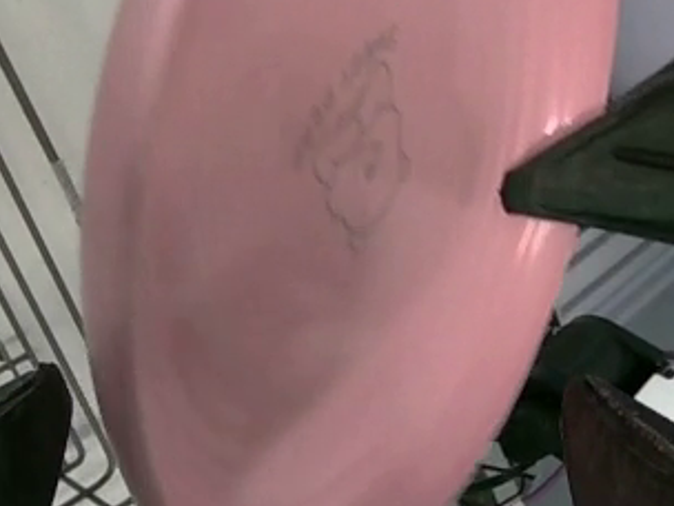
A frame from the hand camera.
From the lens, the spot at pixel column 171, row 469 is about 150 millimetres away.
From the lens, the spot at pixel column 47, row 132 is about 463 millimetres away.
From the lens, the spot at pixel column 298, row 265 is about 195 millimetres away.
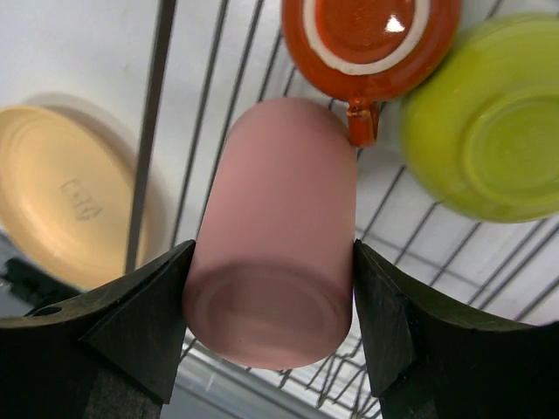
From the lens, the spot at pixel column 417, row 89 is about 169 millimetres away.
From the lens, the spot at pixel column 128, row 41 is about 266 millimetres away.
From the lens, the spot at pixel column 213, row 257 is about 114 millimetres away.
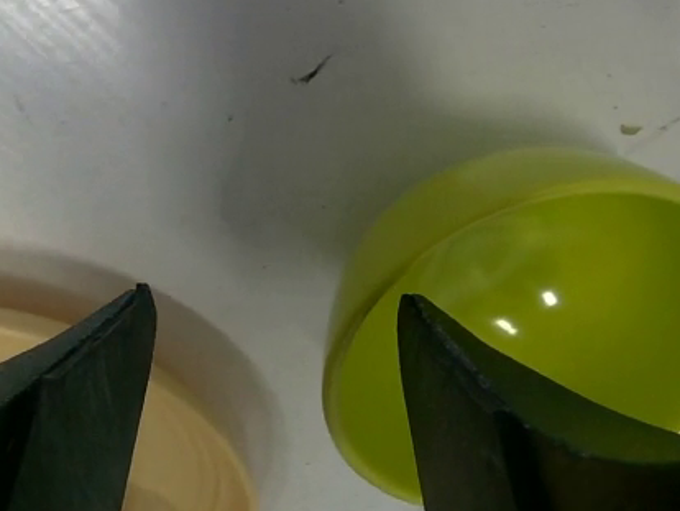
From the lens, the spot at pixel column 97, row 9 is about 151 millimetres away.
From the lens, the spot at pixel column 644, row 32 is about 175 millimetres away.
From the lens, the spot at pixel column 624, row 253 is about 200 millimetres away.
